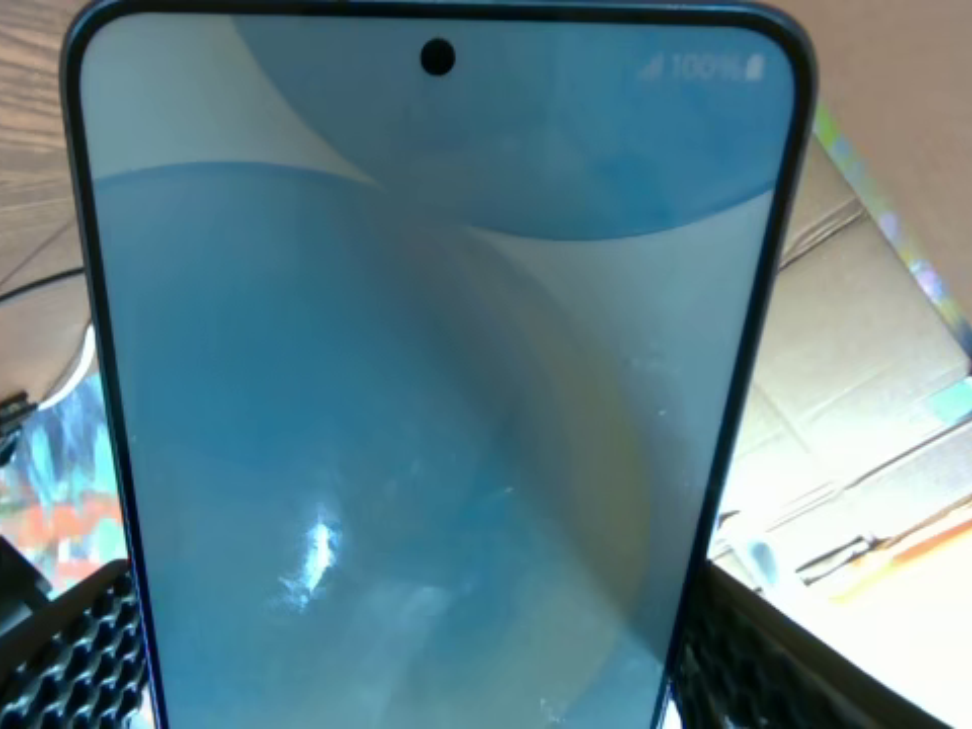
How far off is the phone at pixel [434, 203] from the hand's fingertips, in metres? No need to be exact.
0.06
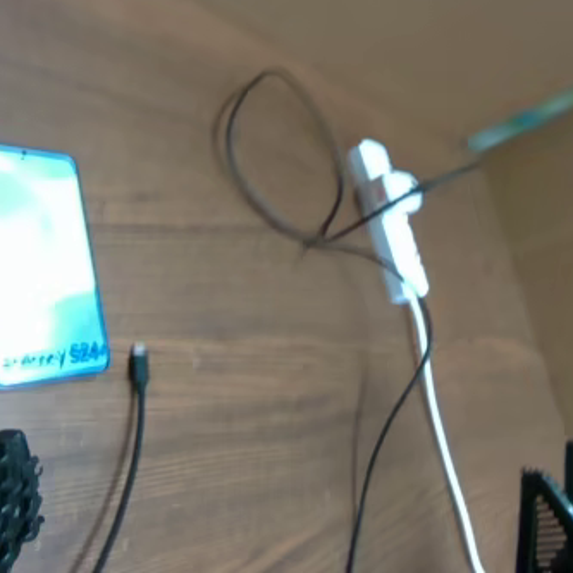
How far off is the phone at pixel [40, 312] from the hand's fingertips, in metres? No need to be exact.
0.30
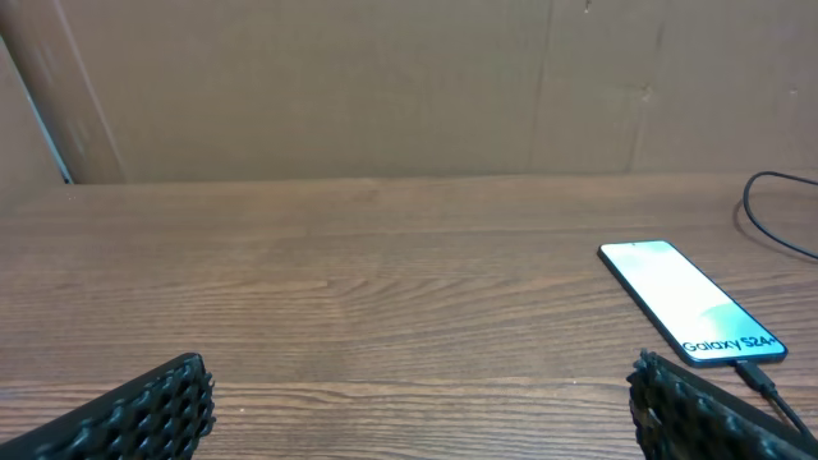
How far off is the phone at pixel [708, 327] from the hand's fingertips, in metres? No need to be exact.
0.33
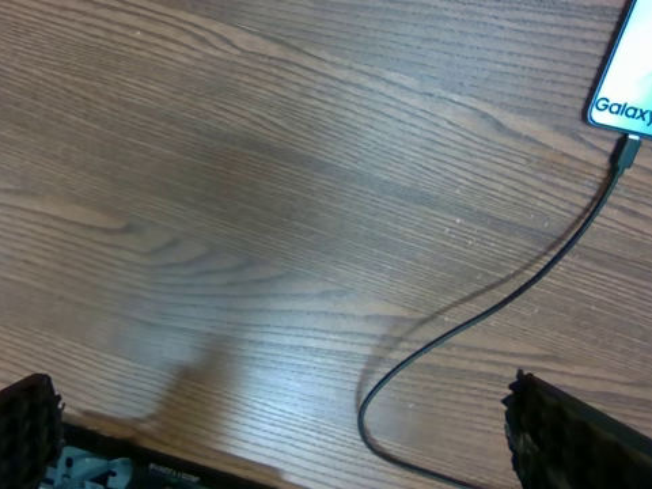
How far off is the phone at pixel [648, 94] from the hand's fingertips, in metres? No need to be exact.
0.35
